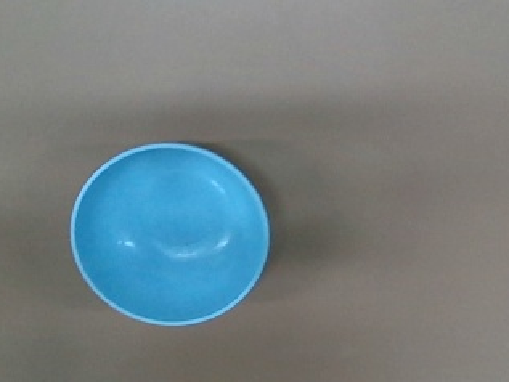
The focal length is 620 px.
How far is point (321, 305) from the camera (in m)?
0.511
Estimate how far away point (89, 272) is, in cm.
42.7
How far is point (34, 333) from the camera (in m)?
0.501
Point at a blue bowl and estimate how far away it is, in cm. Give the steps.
Location: (169, 222)
Edge pixels: (71, 234), (268, 234)
Size in pixels = 268 - 71 = 197 px
Physical size ≈ 13.4 cm
Distance = focal length × physical size / size in pixels = 620 × 13.4 / 197 = 42.2 cm
